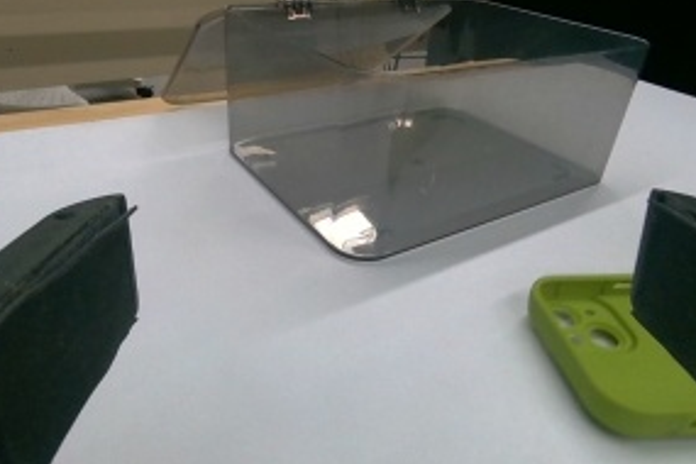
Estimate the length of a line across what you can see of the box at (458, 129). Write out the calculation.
Real size ~ 25.4 cm
Opposite edges: (228, 129), (619, 129)
Size in pixels = 619 - 228 = 391 px
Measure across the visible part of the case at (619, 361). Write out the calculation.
Real size ~ 7.3 cm
Opposite edges: (558, 277), (672, 435)
Size in pixels = sqrt((672 - 558)**2 + (435 - 277)**2) = 195 px
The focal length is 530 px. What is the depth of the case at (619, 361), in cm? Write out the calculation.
Depth = focal length * real size / size in pixels = 530 * 7.3 / 195 = 19.8 cm
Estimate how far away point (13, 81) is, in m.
1.295
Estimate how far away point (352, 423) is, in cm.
18.2
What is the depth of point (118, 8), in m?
1.340
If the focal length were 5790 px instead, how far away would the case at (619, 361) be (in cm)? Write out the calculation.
Depth = focal length * real size / size in pixels = 5790 * 7.3 / 195 = 216.8 cm
